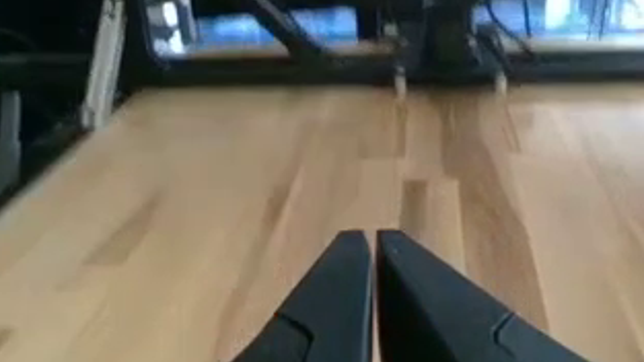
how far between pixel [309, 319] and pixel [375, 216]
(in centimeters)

42.0 centimeters

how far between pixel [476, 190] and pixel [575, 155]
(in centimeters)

10.7 centimeters

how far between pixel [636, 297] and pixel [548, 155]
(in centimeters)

19.4 centimeters

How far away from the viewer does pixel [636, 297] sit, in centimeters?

39.2 centimeters

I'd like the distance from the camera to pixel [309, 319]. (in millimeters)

74 millimeters

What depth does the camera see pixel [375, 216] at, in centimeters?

49.2 centimeters

